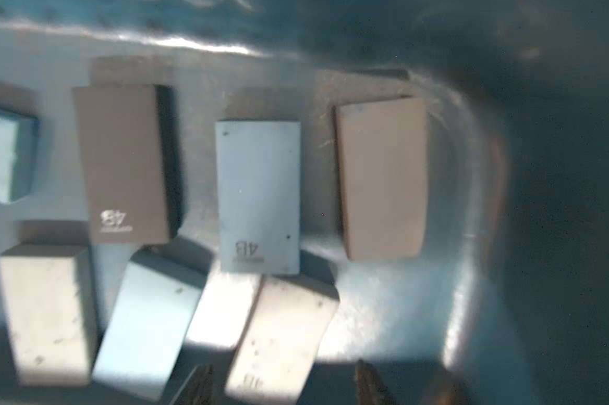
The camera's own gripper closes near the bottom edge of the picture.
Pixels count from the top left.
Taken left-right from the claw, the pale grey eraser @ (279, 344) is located 0.3 centimetres left.
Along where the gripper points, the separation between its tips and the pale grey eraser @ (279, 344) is 1.8 centimetres.
